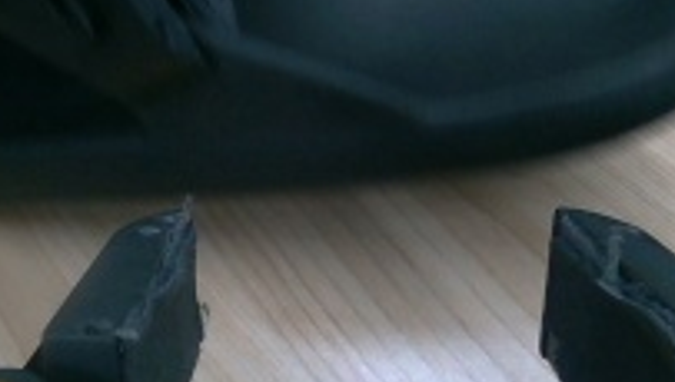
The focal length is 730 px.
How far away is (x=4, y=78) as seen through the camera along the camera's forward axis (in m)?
0.20

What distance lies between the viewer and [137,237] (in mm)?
90

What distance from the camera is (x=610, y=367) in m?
0.08

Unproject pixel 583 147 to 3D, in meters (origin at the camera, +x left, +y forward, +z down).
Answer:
(-0.053, 0.158, -0.009)

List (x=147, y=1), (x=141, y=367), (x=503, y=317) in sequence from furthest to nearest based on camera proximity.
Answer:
(x=503, y=317) → (x=147, y=1) → (x=141, y=367)

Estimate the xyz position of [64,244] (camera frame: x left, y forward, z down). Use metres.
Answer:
(0.079, 0.206, 0.016)

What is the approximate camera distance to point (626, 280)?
0.08m

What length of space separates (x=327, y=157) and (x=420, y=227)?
0.172ft

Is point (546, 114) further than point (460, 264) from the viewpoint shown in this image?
No

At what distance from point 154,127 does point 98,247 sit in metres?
0.06

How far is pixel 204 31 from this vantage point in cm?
14.9

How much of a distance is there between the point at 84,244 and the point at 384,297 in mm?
87

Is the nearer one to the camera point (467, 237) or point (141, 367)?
point (141, 367)

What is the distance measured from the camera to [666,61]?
0.16 meters

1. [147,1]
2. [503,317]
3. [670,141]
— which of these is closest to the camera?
[147,1]

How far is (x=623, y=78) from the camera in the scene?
155 millimetres

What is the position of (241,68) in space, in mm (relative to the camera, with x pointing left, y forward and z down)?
(20, 152, -26)

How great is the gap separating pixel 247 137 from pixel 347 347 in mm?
61

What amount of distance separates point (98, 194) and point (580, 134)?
11.8 centimetres

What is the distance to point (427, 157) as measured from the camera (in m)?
0.16

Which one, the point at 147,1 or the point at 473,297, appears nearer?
the point at 147,1

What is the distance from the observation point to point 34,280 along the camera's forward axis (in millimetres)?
200
